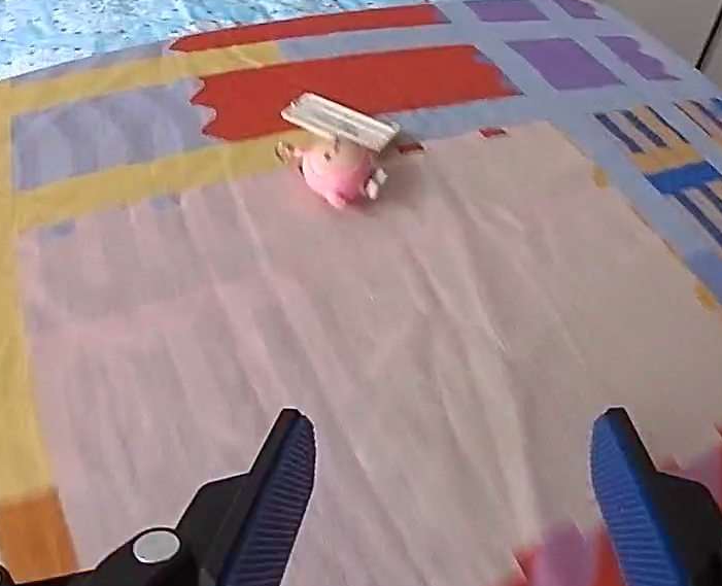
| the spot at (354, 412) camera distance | 21.4cm |
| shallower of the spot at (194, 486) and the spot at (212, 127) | the spot at (194, 486) |
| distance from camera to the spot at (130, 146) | 28.3cm |
